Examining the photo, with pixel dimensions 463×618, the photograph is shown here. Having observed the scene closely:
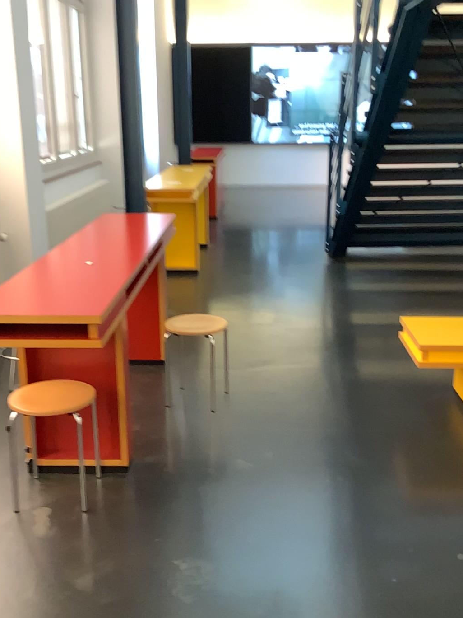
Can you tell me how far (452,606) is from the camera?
2.36 metres

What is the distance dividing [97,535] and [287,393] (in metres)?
1.62

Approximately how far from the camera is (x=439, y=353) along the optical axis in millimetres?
3659

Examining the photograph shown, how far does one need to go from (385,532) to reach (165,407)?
1.56m

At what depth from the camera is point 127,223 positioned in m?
4.26

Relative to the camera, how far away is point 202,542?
8.94 feet

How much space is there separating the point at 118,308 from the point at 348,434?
149 cm

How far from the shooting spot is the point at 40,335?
2.57 metres

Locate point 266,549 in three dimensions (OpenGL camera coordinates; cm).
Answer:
(13, -90, -268)

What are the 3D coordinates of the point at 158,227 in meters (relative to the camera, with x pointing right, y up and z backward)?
(-0.43, 0.48, -4.25)

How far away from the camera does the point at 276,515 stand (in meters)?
2.90

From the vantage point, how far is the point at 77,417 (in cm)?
325

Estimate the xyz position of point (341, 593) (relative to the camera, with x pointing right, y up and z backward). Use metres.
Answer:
(0.37, -0.96, -2.43)

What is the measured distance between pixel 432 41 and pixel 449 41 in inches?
4.2

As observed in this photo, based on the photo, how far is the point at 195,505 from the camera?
299cm

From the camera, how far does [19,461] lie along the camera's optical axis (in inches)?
132
